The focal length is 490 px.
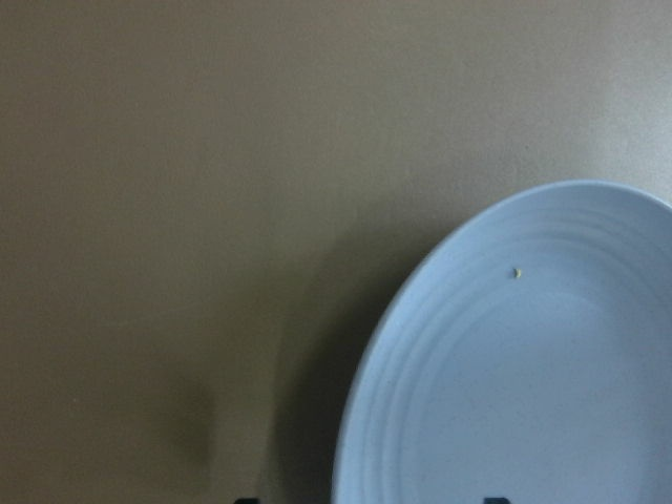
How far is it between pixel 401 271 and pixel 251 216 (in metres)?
0.065

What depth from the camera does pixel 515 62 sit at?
224 millimetres

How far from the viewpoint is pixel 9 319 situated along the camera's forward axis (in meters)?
0.152

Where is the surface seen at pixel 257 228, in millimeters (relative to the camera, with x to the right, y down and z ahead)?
(-29, -10, 180)

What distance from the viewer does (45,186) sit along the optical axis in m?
0.157

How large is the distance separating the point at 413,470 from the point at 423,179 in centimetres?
11.6

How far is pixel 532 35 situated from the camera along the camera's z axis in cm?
22.9

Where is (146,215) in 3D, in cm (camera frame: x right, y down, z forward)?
(-6.5, -1.3, 16.7)

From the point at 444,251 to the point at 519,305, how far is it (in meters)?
0.053

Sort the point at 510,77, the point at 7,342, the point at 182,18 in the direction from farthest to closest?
the point at 510,77 > the point at 182,18 > the point at 7,342

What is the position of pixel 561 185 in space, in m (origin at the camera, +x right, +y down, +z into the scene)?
(0.086, -0.026, 0.186)

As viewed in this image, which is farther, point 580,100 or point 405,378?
point 580,100

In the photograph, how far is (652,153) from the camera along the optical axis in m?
0.254

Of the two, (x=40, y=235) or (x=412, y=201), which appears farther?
(x=412, y=201)

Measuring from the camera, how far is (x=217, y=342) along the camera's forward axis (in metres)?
0.174

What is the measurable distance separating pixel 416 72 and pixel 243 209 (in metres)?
0.095

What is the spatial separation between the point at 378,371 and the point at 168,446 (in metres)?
0.077

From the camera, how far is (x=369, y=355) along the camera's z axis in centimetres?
16.9

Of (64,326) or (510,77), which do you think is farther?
(510,77)

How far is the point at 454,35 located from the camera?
0.701 ft

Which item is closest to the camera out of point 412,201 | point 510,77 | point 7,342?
point 7,342

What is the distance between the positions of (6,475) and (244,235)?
10.6 centimetres

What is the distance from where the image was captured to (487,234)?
0.612 feet
